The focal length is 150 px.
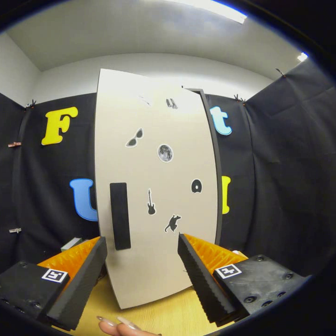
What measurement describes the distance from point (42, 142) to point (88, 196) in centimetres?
56.2

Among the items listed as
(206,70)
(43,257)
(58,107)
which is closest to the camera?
(43,257)

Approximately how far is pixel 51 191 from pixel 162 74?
1336mm

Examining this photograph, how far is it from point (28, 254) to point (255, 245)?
57.68 inches

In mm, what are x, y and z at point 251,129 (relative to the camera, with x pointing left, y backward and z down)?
(-557, -870, -290)

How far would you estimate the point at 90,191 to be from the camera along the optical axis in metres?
0.779

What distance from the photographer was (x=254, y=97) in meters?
0.854

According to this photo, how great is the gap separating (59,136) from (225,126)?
3.513 ft

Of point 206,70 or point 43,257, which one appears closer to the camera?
point 43,257

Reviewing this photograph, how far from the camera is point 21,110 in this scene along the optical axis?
2.401 feet

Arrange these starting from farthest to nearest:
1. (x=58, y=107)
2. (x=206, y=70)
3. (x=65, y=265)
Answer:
(x=206, y=70) → (x=58, y=107) → (x=65, y=265)

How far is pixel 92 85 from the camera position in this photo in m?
0.990

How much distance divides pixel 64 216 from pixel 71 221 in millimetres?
51

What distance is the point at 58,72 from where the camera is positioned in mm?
963

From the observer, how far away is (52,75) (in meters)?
0.944

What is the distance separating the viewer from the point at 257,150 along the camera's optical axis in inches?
32.05

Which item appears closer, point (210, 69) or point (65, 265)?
point (65, 265)

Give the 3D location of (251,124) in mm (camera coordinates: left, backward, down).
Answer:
(-566, -875, -330)

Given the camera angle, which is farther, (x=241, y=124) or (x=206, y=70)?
(x=206, y=70)

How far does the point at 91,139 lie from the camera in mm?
858

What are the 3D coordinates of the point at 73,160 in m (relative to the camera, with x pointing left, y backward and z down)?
(0.572, -0.802, -0.060)

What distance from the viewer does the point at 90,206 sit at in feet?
2.496

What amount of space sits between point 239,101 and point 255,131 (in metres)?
0.306
